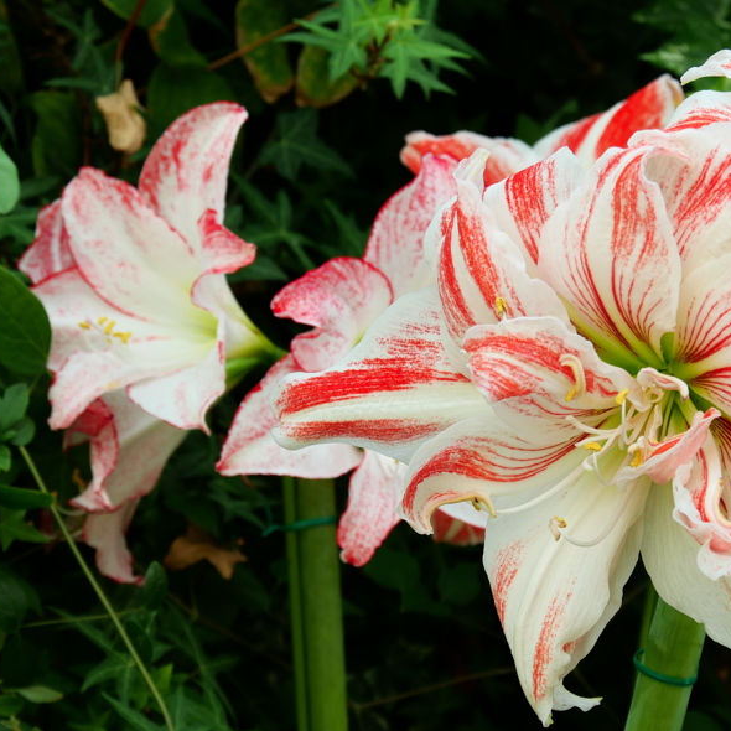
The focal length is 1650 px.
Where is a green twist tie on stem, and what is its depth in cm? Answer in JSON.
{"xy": [299, 525], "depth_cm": 58.8}
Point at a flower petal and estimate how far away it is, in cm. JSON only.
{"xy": [561, 582], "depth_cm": 44.3}
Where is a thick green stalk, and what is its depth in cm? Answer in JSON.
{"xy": [299, 658], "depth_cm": 60.7}
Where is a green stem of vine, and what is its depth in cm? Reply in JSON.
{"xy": [122, 632], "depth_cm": 56.6}
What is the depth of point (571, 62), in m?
0.761
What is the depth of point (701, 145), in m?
0.420
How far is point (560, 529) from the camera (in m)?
0.442
